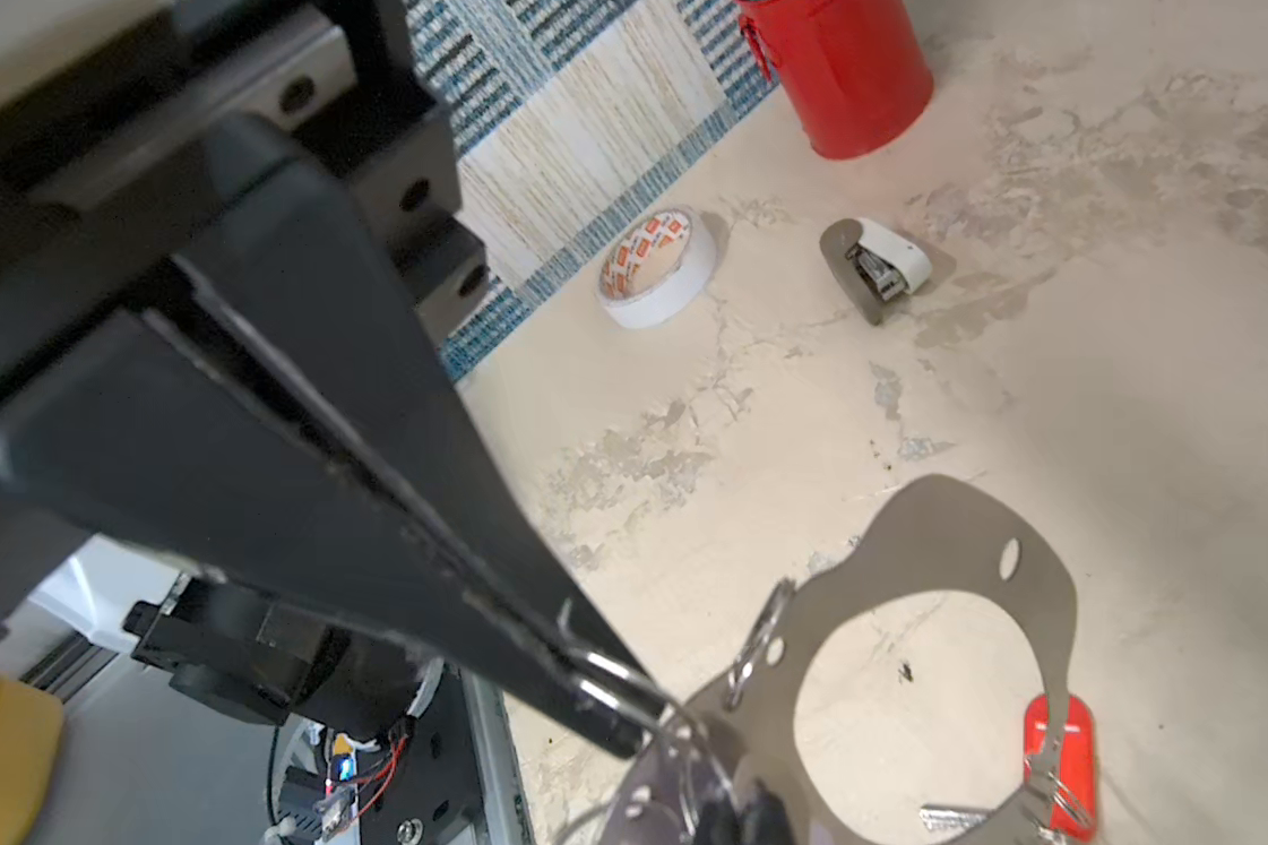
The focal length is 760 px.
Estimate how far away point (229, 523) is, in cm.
8.9
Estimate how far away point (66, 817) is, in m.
0.571
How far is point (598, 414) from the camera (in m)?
0.510
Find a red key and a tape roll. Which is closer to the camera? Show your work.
Red key: at (1079, 747), depth: about 25.7 cm
Tape roll: at (656, 266), depth: about 53.3 cm
Compare the depths: 25.7 < 53.3
Closer to the camera: red key
